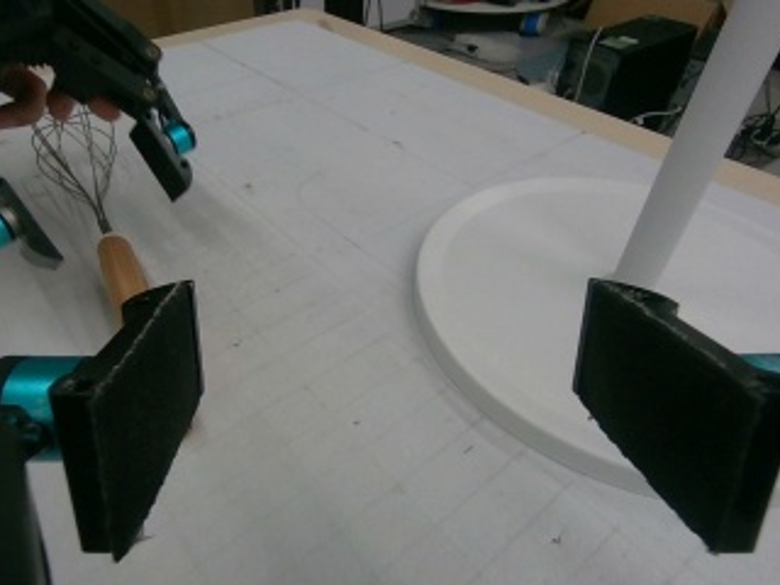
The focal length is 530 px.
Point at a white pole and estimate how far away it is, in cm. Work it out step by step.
Pixel: (744, 64)
Edges: (680, 124), (725, 148)
Size in pixels = √((725 - 680)² + (148 - 124)²) = 51 px
Actual size ≈ 1.8 cm
Depth = focal length · actual size / size in pixels = 530 · 1.8 / 51 = 18.7 cm
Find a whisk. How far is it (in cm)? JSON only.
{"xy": [74, 142], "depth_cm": 40.5}
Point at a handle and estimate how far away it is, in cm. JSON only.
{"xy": [120, 264], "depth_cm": 25.4}
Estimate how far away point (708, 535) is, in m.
0.071
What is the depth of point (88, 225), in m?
0.320
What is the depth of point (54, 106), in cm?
26.1
